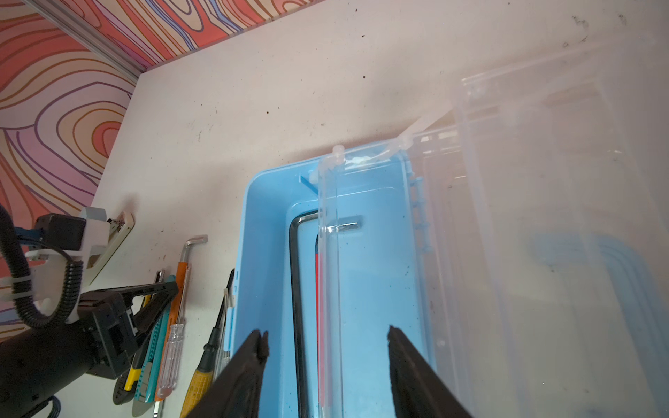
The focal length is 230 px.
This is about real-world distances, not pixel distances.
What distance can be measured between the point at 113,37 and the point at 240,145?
0.515 m

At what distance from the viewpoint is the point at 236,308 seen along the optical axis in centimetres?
19.9

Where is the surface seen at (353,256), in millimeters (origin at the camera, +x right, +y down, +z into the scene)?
(33, 46, 241)

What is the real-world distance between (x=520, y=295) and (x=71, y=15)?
909 millimetres

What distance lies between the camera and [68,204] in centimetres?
53.5

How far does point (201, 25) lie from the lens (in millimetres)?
496

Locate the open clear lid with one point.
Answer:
(542, 182)

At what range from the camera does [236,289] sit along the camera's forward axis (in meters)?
0.206

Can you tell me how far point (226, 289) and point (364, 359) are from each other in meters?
0.181

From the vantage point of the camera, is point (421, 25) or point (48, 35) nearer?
point (421, 25)

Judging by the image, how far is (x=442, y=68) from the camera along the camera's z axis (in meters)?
0.260

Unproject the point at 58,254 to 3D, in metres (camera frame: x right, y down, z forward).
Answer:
(-0.232, 0.038, 0.206)

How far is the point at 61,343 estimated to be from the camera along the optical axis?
0.200m

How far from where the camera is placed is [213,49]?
1.598ft

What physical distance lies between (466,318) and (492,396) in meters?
0.049

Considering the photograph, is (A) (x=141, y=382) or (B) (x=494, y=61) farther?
(A) (x=141, y=382)

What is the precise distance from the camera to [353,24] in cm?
33.6

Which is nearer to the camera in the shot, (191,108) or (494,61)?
(494,61)
